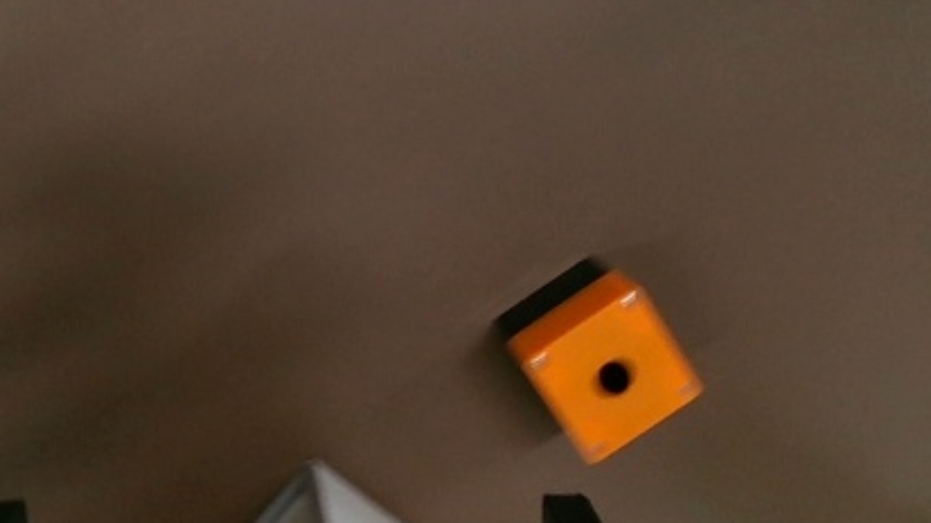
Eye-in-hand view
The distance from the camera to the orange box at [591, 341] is 47.2 cm.
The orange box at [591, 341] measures 7.6 cm across.
